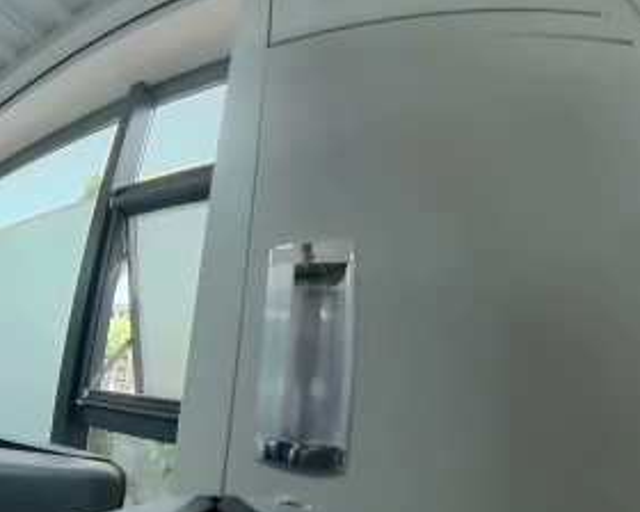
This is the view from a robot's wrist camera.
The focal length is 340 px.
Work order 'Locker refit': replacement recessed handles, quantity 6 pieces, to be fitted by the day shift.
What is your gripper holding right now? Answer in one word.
Nothing
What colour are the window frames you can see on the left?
Dark grey
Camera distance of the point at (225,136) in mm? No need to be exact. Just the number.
225
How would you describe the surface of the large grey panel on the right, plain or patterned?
Plain and smooth
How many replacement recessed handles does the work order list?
The work order lists 6 pieces.
